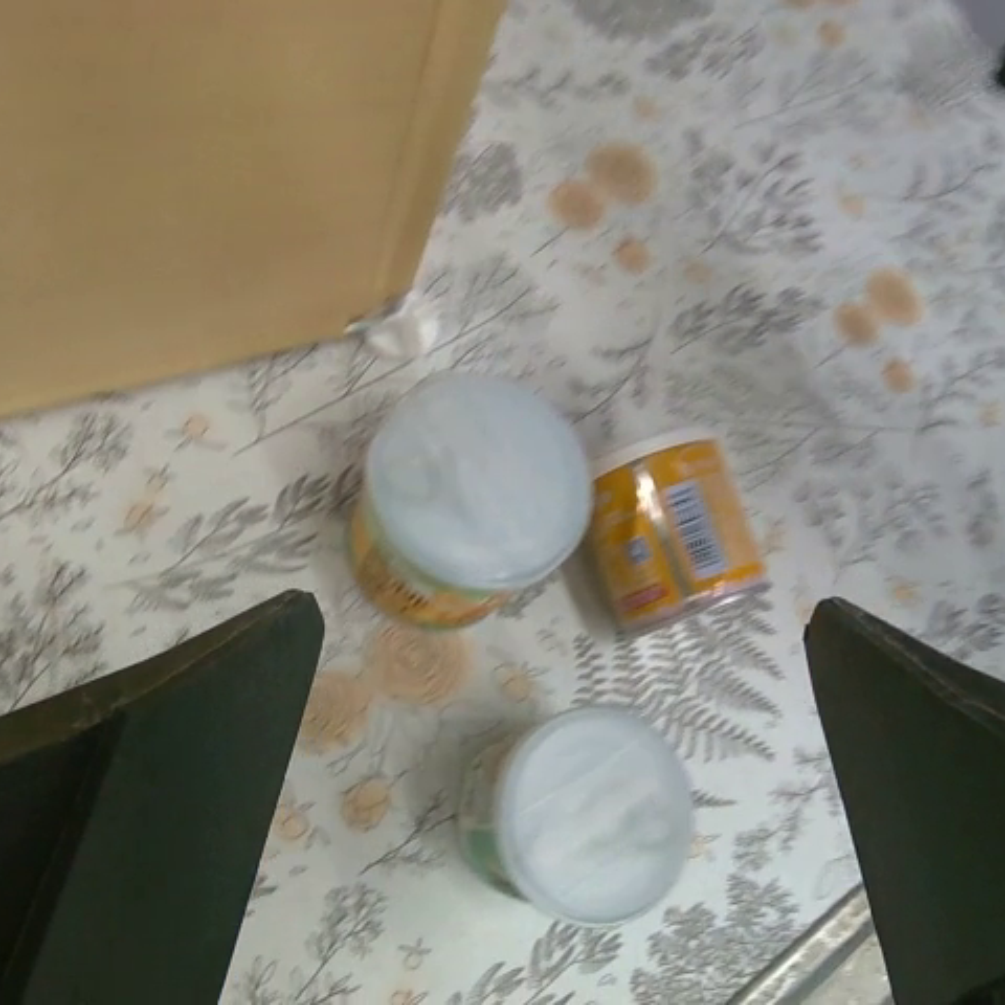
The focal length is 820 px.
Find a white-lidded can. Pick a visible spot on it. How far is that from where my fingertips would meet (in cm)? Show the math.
Where the fingertips would meet: pixel (555, 615), depth ≈ 14.9 cm
White-lidded can: pixel (576, 815), depth ≈ 26.0 cm
Ahead = object depth − fingertip depth = 26.0 − 14.9 = 11.1 cm
Right of the fingertips ≈ 0.4 cm
Down from the fingertips ≈ 7.8 cm
Total distance = √(ahead² + right² + down²) = √(11.1² + 0.4² + 7.8²) = 13.6 cm
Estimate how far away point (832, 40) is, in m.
0.556
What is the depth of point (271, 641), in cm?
13.1
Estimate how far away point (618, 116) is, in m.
0.461
